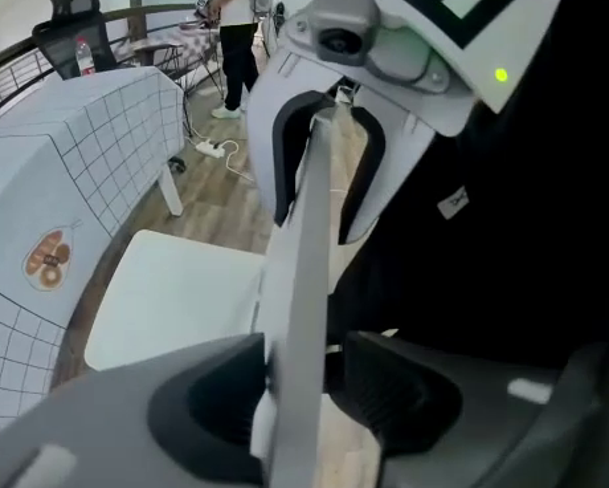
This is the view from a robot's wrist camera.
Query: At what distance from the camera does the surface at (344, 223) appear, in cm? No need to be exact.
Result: Approximately 14 cm.
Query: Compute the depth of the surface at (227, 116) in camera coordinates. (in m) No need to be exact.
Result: 1.56 m or so.
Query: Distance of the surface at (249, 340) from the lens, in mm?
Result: It's 82 mm away.
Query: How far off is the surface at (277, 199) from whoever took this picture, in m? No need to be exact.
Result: It's 0.13 m away.
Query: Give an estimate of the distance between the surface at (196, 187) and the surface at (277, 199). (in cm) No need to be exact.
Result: It comes to 120 cm.
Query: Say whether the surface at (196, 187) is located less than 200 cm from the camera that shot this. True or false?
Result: true
